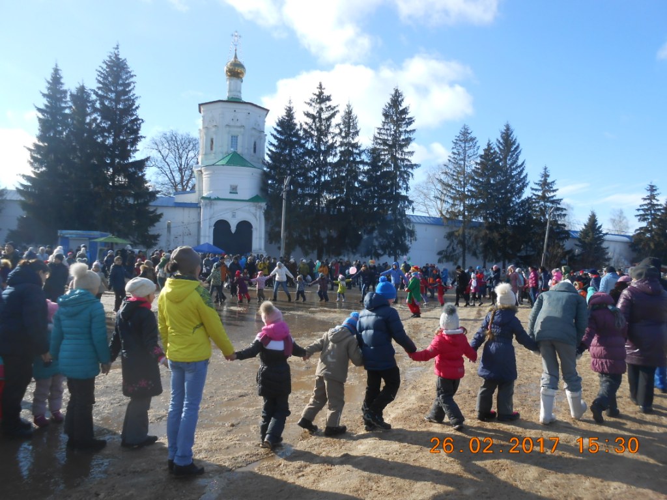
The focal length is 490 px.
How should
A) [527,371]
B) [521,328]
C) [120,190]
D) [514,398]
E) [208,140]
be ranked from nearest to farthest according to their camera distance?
1. [521,328]
2. [514,398]
3. [527,371]
4. [120,190]
5. [208,140]

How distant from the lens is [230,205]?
37.4 m

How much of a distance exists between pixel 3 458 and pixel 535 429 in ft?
17.0

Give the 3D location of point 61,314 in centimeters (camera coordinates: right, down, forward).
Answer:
(-262, 62, 469)

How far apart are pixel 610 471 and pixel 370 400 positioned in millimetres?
2267

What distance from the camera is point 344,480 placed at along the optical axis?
3.99 m

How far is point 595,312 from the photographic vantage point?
220 inches

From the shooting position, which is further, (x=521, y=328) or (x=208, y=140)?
(x=208, y=140)

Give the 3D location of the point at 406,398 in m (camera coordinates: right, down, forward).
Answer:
(0.99, 2.02, 6.61)

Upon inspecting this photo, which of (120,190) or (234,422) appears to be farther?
(120,190)

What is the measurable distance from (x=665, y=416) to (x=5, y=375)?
731cm

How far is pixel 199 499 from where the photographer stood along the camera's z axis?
148 inches

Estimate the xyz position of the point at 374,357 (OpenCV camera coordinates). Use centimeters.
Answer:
(42, 112, 507)

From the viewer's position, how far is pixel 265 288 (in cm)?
2473

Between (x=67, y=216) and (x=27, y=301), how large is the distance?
111ft

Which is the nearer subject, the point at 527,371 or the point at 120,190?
the point at 527,371

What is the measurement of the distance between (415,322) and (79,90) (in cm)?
3272

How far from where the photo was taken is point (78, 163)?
35094mm

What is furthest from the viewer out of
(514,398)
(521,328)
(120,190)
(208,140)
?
(208,140)

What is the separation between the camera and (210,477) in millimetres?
4141

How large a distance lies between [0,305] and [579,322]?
6113 mm

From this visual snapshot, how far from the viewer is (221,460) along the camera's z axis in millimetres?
4500

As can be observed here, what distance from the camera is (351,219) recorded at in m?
39.6
